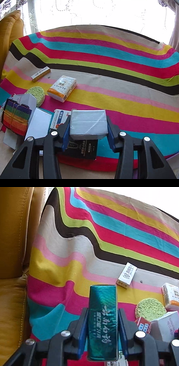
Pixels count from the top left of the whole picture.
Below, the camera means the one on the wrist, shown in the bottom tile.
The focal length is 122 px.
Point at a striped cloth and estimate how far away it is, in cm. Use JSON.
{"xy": [141, 235], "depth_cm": 43.6}
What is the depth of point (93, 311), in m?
0.103
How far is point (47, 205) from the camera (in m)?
0.165
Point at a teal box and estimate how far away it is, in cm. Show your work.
Position in the image: (102, 321)
Endpoints: (87, 323), (117, 323)
Span in the image = 117 - 87 = 30 px
Physical span ≈ 2.5 cm
Distance = focal length * physical span / span in the image = 122 * 2.5 / 30 = 10.2 cm
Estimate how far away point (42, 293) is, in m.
0.176
